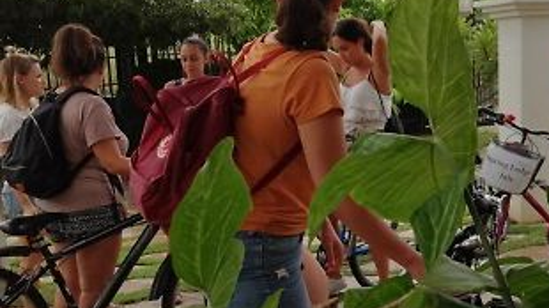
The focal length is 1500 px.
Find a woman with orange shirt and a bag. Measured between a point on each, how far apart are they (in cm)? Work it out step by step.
Woman with orange shirt: pixel (298, 135), depth: about 373.3 cm
Bag: pixel (186, 137), depth: about 371.5 cm
Difference in the image plane: about 27.4 cm
Depth difference = 373.3 - 371.5 = 1.8 cm
Distance = sqrt(difference in the image plane^2 + depth difference^2) = sqrt(27.4^2 + 1.8^2) = 27.5 cm
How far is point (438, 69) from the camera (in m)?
1.991
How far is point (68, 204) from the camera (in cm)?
548.4
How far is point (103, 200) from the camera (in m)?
5.521
